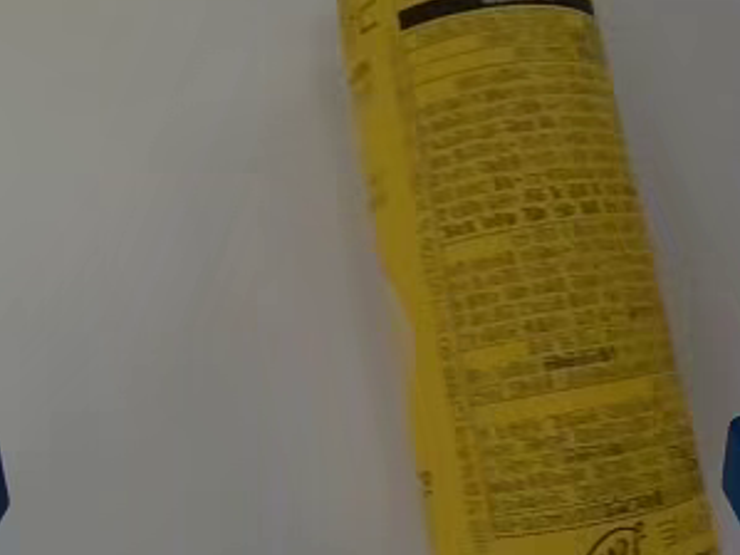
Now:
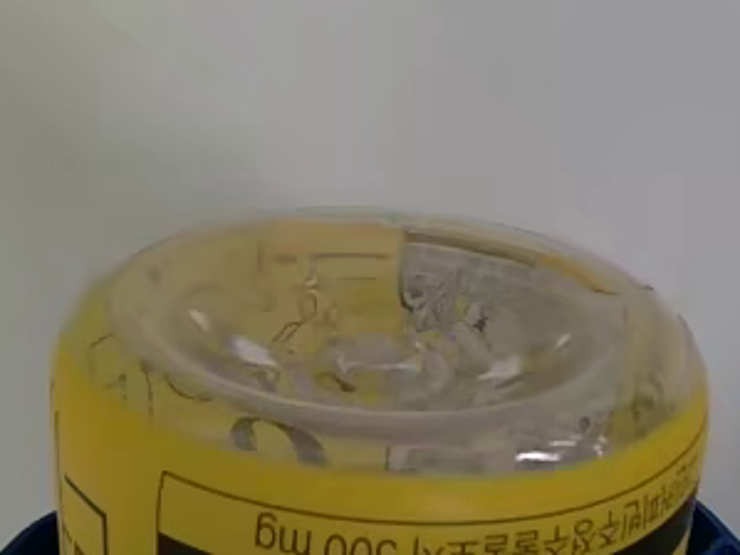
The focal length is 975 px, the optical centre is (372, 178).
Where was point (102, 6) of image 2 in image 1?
out of view
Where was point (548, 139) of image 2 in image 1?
out of view
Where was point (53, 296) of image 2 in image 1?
[192, 8]
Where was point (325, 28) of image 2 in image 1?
out of view
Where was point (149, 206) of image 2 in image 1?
out of view
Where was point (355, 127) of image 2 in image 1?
out of view
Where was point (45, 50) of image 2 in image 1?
out of view
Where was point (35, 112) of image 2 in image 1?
out of view
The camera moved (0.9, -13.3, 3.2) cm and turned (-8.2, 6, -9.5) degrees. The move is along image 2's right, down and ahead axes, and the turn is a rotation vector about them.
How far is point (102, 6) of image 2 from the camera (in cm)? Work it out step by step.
Match in image 1: out of view, so can't triangulate
Estimated depth: about 25.2 cm
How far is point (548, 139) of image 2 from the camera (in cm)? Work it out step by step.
Match in image 1: out of view, so can't triangulate
Estimated depth: about 24.1 cm
